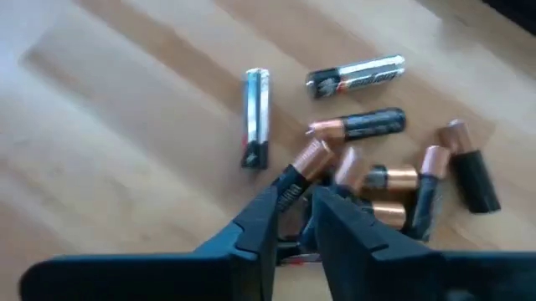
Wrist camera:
How far is the copper-topped battery seen at column 303, row 167 in front of your fingers, counting only the gripper's forward direction? [meters] Answer in JSON.

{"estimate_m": 0.03}

